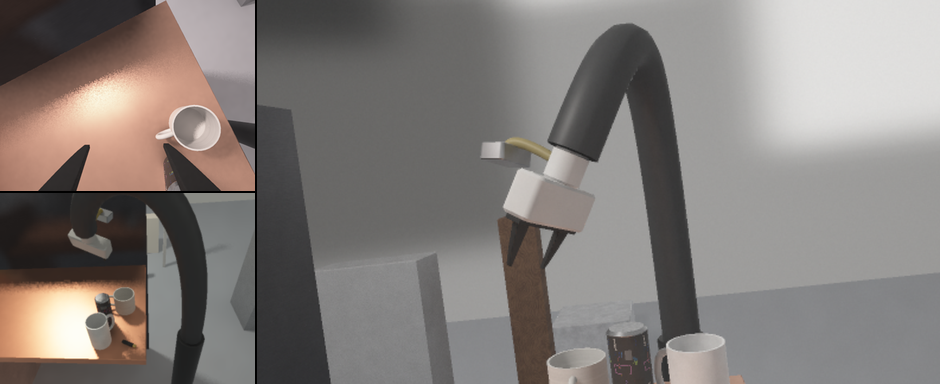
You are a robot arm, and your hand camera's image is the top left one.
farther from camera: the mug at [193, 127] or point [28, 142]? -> Probably point [28, 142].
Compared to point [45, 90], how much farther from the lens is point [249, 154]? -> The gap is 645 mm.
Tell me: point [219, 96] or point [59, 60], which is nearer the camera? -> Point [59, 60] is closer.
